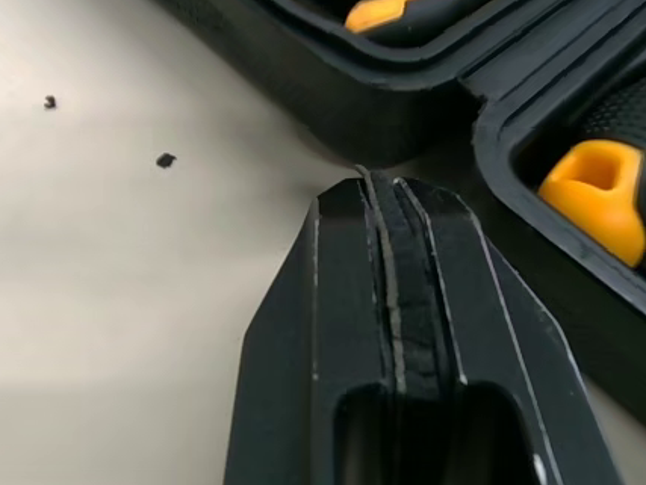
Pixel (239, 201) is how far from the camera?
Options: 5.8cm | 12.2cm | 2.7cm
12.2cm
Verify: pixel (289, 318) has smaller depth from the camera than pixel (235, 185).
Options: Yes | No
Yes
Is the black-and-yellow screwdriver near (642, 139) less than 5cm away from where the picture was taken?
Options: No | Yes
No
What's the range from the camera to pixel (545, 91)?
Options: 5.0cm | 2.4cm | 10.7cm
10.7cm
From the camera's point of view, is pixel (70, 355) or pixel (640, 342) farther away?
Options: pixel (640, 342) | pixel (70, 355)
pixel (70, 355)
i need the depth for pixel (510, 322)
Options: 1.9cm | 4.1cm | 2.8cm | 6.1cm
6.1cm
